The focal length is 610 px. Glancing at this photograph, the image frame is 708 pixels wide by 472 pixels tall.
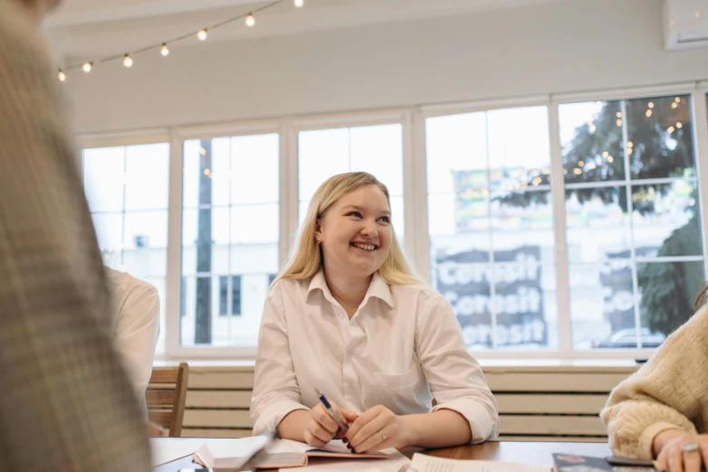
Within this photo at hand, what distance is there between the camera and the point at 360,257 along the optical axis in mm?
1813

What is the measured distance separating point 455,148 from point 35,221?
388 cm

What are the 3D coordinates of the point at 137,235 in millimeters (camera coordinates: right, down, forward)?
(-1610, -3, 4492)

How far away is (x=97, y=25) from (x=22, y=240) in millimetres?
4744

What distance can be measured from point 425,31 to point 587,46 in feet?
3.39

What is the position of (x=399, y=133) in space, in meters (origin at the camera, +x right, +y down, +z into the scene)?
(0.31, -0.70, 4.10)

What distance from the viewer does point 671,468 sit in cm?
106

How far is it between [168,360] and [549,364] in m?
2.53

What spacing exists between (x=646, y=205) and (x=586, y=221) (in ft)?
1.17

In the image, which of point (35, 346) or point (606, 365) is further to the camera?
point (606, 365)

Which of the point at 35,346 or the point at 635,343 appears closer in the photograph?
the point at 35,346

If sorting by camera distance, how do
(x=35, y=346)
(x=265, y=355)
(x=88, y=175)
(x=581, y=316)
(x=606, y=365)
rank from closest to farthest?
1. (x=35, y=346)
2. (x=88, y=175)
3. (x=265, y=355)
4. (x=606, y=365)
5. (x=581, y=316)

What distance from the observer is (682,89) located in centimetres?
366

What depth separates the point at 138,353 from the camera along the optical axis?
1671 mm

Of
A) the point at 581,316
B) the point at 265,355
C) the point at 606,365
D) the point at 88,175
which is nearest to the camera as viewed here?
the point at 88,175

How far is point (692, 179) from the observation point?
366 cm

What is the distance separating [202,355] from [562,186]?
2.66 metres

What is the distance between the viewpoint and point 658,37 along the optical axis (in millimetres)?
3684

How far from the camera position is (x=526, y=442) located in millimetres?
1389

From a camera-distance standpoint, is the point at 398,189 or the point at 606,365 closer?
the point at 606,365

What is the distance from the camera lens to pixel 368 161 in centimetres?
417

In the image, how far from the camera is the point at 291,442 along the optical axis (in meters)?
1.41

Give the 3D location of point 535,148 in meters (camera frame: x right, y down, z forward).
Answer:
(1.16, -0.56, 3.88)
